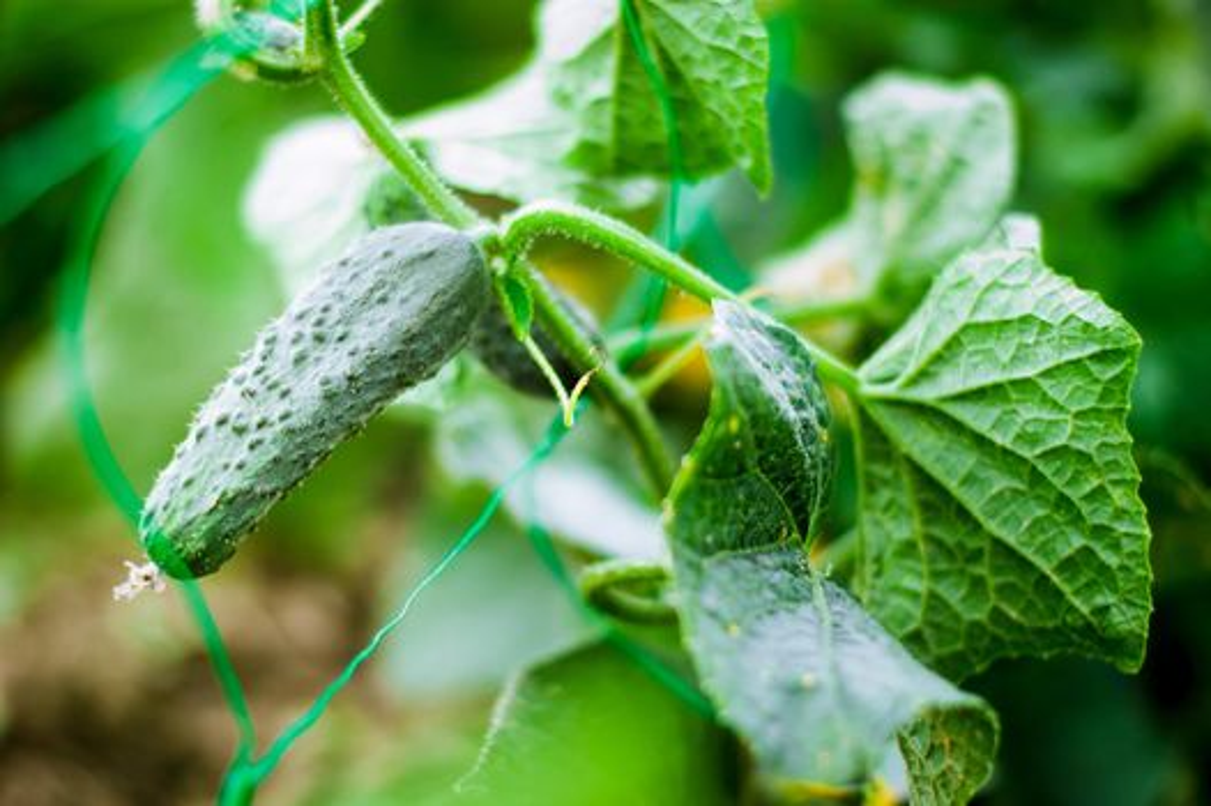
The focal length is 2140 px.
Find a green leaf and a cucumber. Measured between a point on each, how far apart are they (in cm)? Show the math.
Green leaf: pixel (1004, 470), depth ≈ 47.5 cm
Cucumber: pixel (316, 385), depth ≈ 43.6 cm
Offset in the image plane ≈ 14.9 cm
Depth offset = 47.5 − 43.6 = 3.9 cm
Total distance = √(offset in the image plane² + depth offset²) = √(14.9² + 3.9²) = 15.4 cm
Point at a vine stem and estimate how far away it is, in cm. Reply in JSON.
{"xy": [645, 259], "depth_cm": 45.3}
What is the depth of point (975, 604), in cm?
48.9
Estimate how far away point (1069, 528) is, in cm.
46.6
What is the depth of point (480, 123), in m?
0.562
